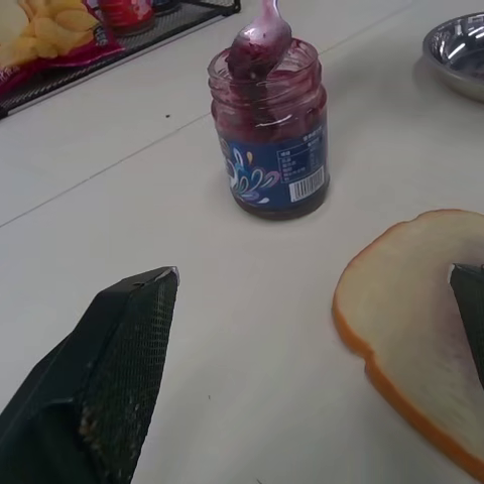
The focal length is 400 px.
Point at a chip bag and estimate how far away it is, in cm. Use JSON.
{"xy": [14, 39], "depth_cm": 34.0}
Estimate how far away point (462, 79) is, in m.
0.26
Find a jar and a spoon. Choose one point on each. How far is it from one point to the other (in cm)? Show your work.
Jar: pixel (269, 120), depth ≈ 17.5 cm
Spoon: pixel (260, 44), depth ≈ 16.5 cm
Gap across the image ≈ 2.9 cm
Depth gap = 17.5 − 16.5 = 1.0 cm
Total distance = √(gap across the image² + depth gap²) = √(2.9² + 1.0²) = 3.1 cm
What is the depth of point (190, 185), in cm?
25.3
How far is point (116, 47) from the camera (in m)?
0.42
